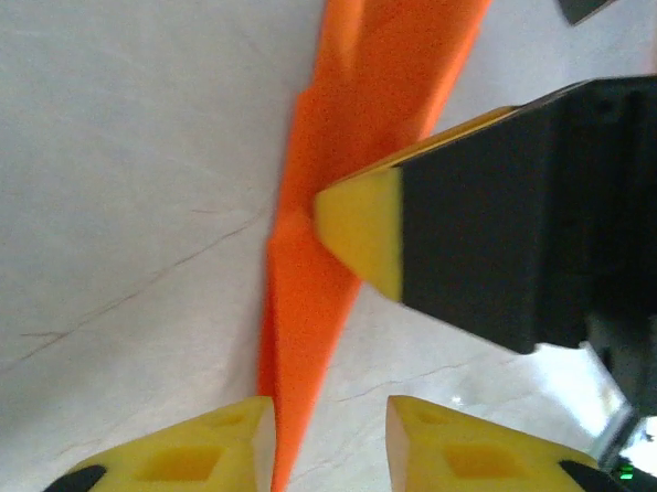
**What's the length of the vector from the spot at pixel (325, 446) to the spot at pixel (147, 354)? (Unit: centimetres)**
Around 7.9 cm.

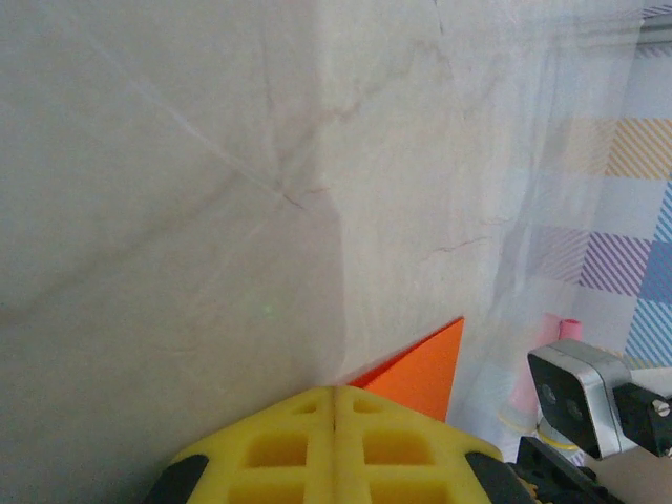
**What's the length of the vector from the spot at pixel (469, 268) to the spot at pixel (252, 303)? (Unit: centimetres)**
Around 11.9 cm.

